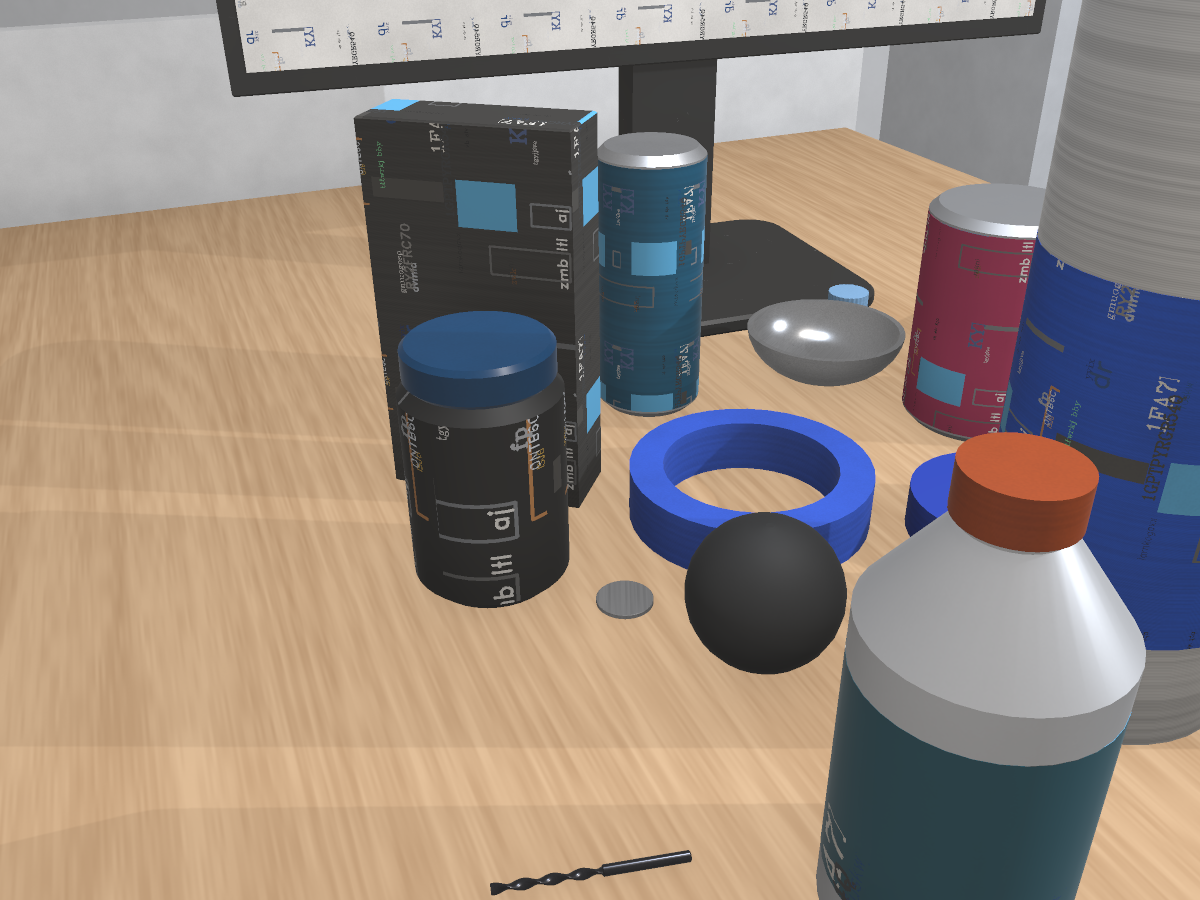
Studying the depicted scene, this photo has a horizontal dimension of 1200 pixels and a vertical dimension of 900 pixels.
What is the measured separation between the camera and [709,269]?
2.377 ft

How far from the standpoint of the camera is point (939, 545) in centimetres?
25.2

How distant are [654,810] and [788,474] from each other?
0.697 ft

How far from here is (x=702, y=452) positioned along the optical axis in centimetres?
51.1

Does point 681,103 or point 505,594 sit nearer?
point 505,594

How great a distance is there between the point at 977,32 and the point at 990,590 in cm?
58.0

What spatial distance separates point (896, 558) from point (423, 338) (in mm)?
204

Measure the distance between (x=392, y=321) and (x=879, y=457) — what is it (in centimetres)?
23.7

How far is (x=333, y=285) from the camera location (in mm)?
734

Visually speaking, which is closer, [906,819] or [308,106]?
[906,819]

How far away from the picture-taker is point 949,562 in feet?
0.811

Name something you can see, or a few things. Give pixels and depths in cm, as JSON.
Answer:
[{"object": "ball", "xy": [765, 593], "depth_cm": 36.2}, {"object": "box", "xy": [488, 238], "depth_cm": 44.0}]

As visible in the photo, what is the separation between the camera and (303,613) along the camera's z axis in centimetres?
42.8

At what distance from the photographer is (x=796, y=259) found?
0.739 metres

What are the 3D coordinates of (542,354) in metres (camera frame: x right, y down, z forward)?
(-0.020, -0.034, 0.390)

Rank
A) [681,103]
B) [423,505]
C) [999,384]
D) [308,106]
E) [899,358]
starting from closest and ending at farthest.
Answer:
1. [423,505]
2. [999,384]
3. [899,358]
4. [681,103]
5. [308,106]

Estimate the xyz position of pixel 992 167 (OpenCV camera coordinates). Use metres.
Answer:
(0.615, -0.442, 1.724)

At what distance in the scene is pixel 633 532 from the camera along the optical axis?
18.67 inches
